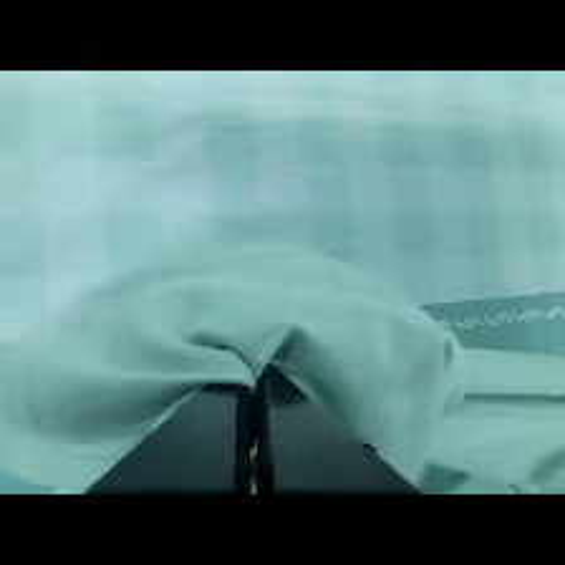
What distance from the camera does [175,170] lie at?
0.407 metres

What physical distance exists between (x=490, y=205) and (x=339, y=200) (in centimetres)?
15.4

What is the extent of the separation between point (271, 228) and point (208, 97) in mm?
102

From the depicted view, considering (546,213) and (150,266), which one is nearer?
(150,266)

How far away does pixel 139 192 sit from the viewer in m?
0.394

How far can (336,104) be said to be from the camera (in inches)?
18.50

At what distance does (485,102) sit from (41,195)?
1.275ft

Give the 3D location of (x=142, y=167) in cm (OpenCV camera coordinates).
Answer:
(-7.9, -8.2, 39.7)

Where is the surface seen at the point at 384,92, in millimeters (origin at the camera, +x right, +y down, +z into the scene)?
(98, -163, 491)

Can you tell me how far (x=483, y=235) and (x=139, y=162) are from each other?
29.7 centimetres

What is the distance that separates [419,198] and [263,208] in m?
0.142

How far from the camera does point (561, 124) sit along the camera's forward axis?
0.575 meters

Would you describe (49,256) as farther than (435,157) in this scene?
No

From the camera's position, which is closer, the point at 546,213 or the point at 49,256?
the point at 49,256

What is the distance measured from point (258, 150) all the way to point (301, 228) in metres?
0.064

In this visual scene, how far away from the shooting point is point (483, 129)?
1.745 feet

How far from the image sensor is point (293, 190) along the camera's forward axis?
44.4 centimetres

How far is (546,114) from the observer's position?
56.8 cm

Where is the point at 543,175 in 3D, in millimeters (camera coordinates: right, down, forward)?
(258, -108, 559)

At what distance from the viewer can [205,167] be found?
0.417m

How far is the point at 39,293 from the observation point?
0.361 meters
